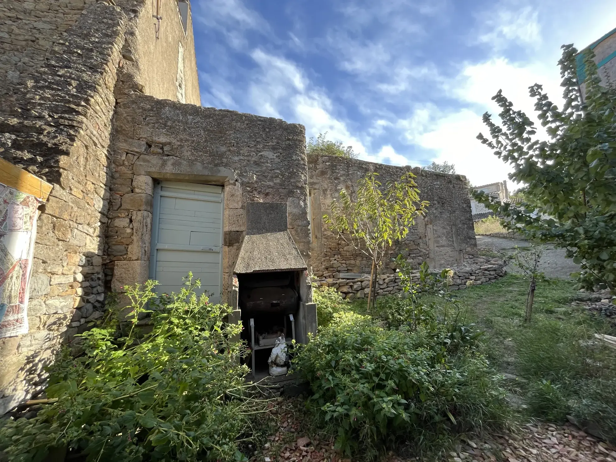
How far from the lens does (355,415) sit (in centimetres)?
199

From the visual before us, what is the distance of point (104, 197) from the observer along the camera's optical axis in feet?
10.9

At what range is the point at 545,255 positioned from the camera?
1023 cm

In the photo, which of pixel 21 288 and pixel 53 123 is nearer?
pixel 21 288

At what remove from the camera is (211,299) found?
378 cm

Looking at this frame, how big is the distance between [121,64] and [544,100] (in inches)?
214

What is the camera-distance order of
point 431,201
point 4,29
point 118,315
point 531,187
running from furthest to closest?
point 431,201 → point 4,29 → point 118,315 → point 531,187

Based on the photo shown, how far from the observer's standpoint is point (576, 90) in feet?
8.39

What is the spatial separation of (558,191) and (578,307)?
4.90m

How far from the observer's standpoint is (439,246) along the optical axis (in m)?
10.2

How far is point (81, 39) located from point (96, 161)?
1769 mm

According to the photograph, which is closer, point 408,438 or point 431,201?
point 408,438

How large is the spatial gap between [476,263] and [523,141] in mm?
9125

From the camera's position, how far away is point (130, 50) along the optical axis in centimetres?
374

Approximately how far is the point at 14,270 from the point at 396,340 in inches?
138

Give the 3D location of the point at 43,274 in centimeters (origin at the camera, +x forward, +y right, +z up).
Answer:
(238, -252, -42)

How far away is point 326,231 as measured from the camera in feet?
26.6

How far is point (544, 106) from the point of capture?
2.60 metres

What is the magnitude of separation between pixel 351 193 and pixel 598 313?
6.29 meters

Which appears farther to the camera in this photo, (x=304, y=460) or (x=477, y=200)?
(x=477, y=200)

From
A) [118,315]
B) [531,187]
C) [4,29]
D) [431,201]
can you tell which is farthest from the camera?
[431,201]

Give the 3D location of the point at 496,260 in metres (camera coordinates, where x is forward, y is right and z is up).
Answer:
(10.44, 7.88, -1.24)

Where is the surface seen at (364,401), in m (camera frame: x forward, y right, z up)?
(2.10, 0.48, -1.43)
